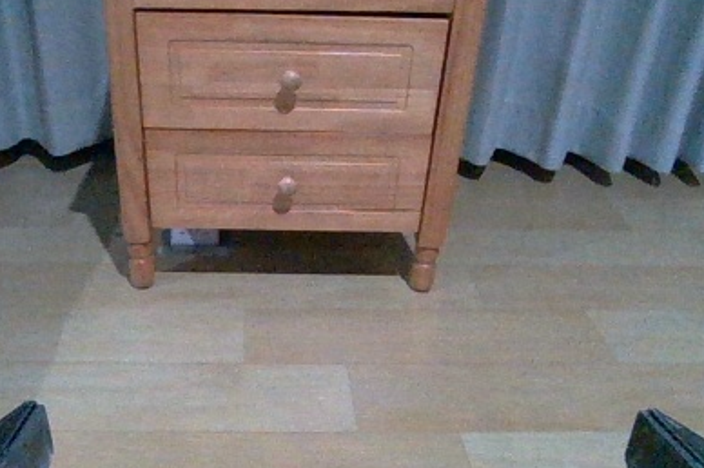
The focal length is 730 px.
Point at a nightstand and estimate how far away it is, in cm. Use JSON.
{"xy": [294, 40], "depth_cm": 86.3}
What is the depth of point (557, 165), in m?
1.355
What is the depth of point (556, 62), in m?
1.235
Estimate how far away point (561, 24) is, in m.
1.198
